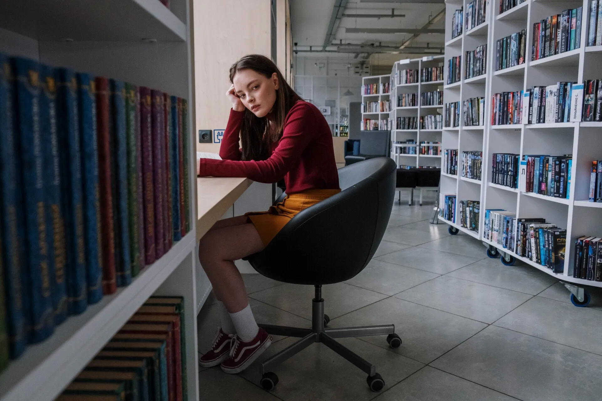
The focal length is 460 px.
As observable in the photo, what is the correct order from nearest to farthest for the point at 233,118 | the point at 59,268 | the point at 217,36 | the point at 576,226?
1. the point at 59,268
2. the point at 233,118
3. the point at 576,226
4. the point at 217,36

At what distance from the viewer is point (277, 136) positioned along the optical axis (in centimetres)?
179

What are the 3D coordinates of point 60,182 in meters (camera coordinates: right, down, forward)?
(-0.21, -0.02, 0.39)

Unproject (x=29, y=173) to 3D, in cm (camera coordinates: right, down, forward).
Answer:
(-20, -2, 34)

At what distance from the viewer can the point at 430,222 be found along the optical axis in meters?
4.59

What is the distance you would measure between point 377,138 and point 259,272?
595 cm

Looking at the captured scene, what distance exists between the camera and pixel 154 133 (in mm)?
603

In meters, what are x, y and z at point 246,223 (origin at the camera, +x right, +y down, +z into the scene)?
(-0.19, 0.08, 1.58)

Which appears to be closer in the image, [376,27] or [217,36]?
[217,36]

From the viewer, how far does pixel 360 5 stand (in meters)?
8.96

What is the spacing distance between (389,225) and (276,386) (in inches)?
122

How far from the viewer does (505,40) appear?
3096mm

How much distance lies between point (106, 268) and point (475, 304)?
2194mm

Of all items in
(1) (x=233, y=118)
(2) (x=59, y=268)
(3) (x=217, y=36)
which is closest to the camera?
(2) (x=59, y=268)

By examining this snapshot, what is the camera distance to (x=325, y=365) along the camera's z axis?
66.7 inches

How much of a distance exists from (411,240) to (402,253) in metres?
0.47

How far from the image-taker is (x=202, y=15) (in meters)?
2.80

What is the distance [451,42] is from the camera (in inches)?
158

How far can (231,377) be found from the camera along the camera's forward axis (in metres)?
1.61

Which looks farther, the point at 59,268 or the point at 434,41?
the point at 434,41

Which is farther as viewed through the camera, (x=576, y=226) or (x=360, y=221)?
(x=576, y=226)

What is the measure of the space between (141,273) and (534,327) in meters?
1.97

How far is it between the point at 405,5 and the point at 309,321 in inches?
332
